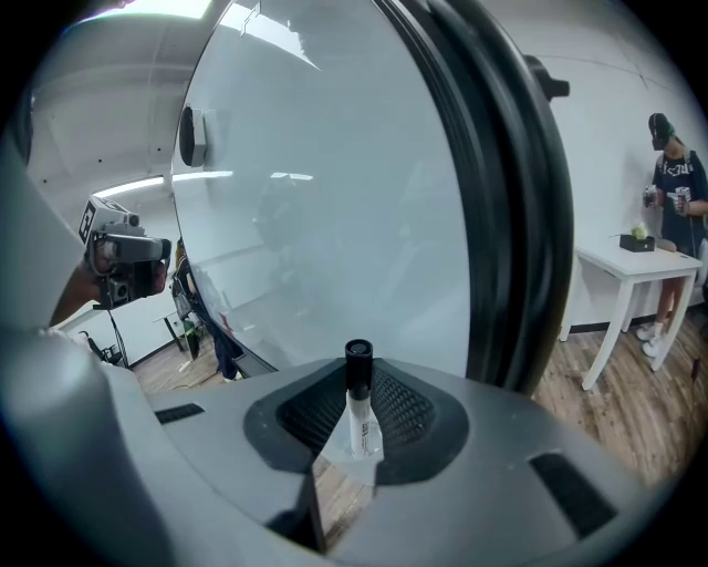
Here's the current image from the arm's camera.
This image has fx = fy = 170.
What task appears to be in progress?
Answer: Handling a marker at a whiteboard
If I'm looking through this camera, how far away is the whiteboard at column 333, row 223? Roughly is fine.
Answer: 10 centimeters.
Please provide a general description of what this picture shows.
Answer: A gripper holds a marker in front of a large whiteboard in a room with white walls and a wood-look floor, with people in the background.
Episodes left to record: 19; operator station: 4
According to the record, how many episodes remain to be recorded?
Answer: There are 19 episodes left to record.
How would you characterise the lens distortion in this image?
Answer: Strong fisheye distortion
